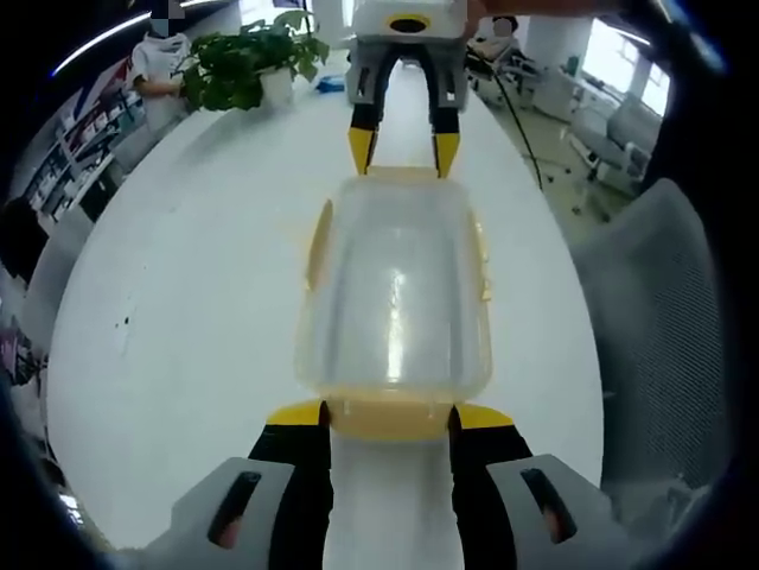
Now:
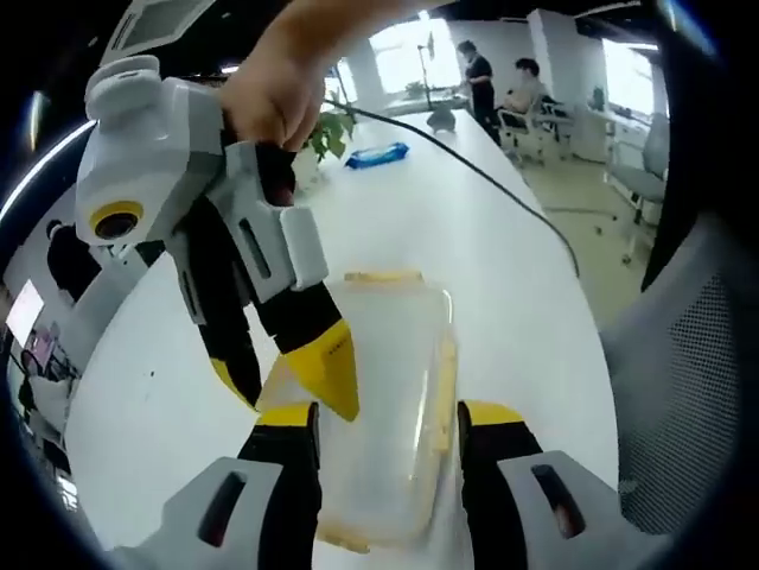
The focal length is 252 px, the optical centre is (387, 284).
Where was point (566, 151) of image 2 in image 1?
[527, 103]
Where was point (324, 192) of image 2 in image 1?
[294, 114]
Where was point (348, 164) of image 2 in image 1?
[318, 87]
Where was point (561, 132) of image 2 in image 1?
[525, 85]
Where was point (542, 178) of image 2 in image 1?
[498, 123]
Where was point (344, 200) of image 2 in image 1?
[321, 119]
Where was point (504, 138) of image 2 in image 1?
[466, 80]
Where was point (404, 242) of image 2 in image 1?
[393, 158]
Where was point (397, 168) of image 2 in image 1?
hidden
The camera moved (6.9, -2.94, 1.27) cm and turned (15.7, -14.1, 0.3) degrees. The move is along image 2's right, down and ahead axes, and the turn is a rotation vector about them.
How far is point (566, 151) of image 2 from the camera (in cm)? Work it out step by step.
Match in image 1: (527, 103)
Lens distortion: too large to triangulate
Estimated depth ≈ 232.5 cm
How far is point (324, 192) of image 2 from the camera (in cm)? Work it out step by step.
Match in image 1: (294, 114)
Lens distortion: too large to triangulate
Estimated depth ≈ 56.1 cm
